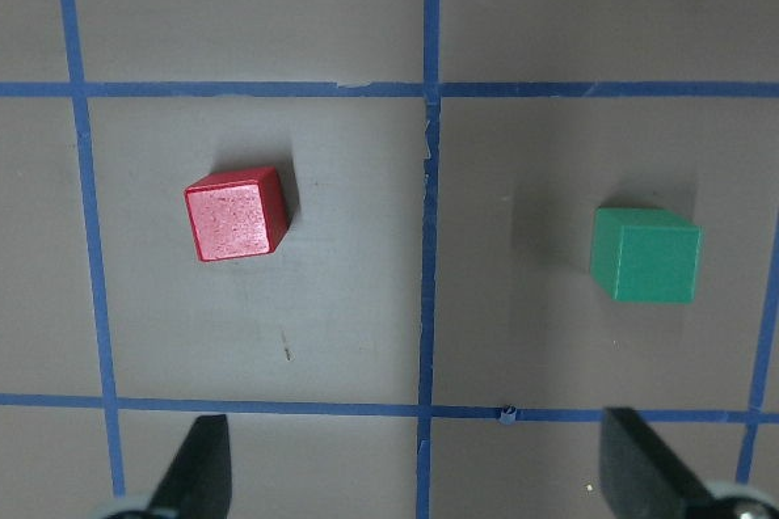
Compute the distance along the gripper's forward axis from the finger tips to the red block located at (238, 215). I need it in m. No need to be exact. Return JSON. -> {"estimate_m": 0.22}
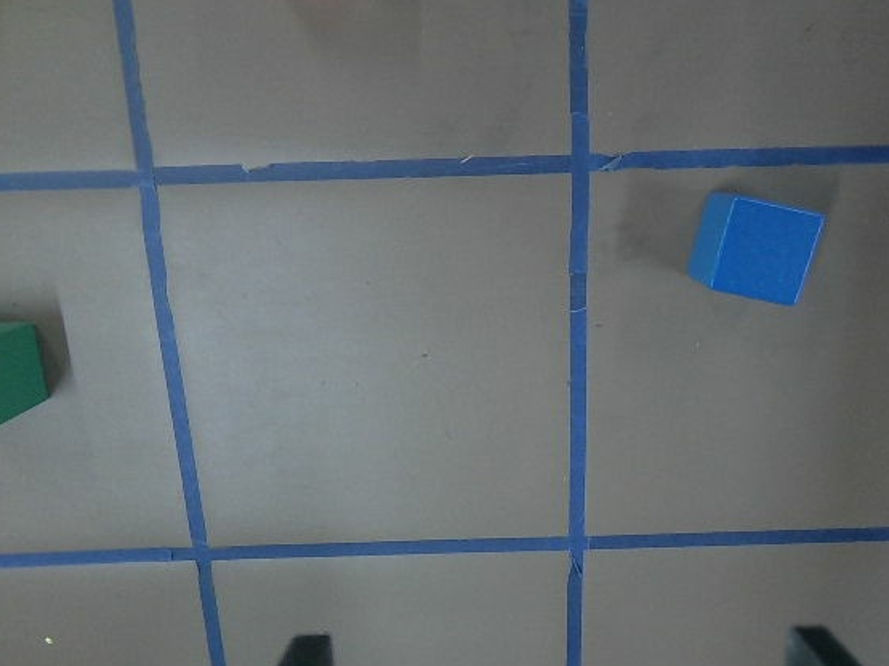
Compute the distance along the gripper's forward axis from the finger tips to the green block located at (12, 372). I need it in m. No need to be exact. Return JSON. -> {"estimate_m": 0.27}
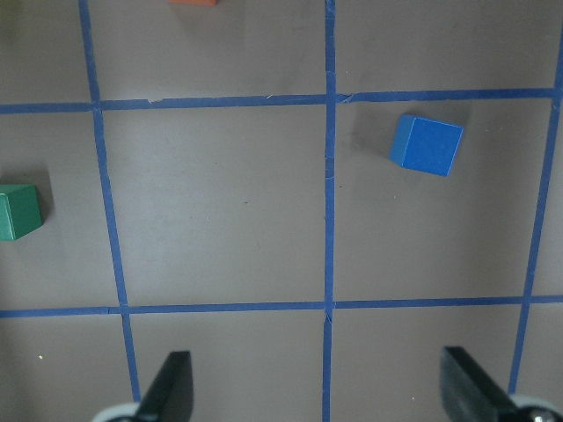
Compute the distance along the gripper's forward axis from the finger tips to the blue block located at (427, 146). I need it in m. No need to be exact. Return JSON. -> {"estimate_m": 0.24}
